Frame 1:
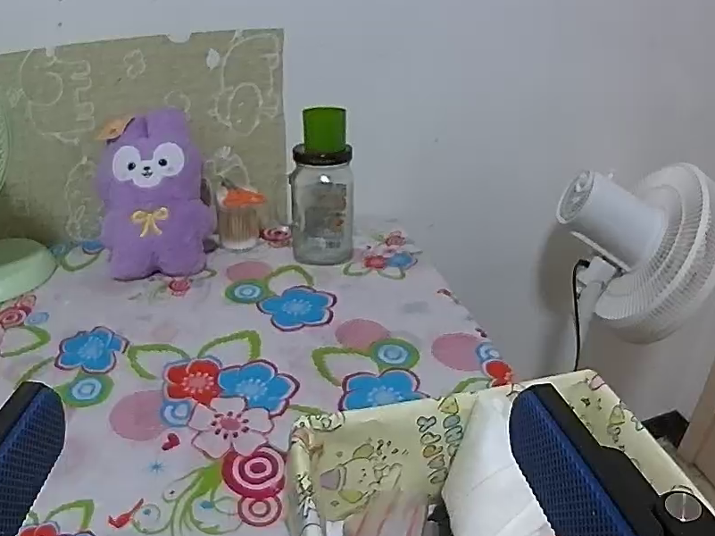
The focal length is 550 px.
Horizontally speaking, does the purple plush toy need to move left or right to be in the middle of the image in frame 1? Right
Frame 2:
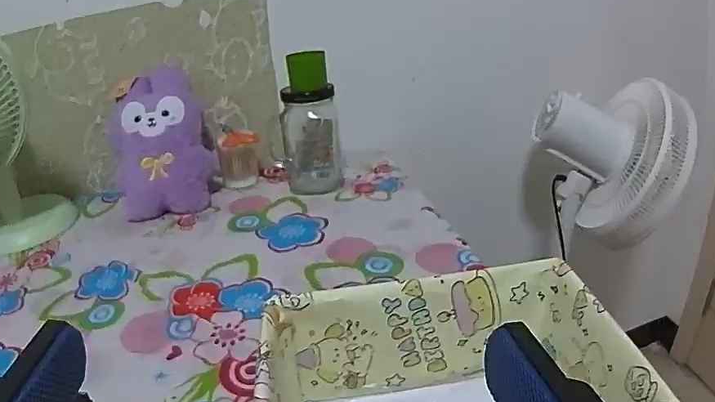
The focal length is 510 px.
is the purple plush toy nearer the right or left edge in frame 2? Left
